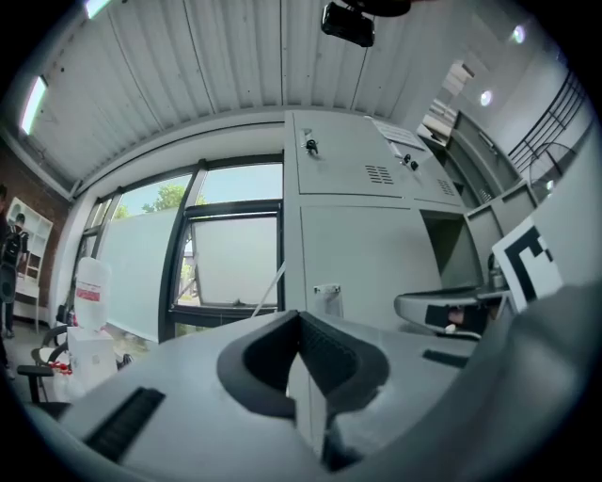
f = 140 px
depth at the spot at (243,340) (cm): 6
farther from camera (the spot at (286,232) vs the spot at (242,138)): spot at (242,138)
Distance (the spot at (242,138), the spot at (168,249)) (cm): 120
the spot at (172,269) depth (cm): 87
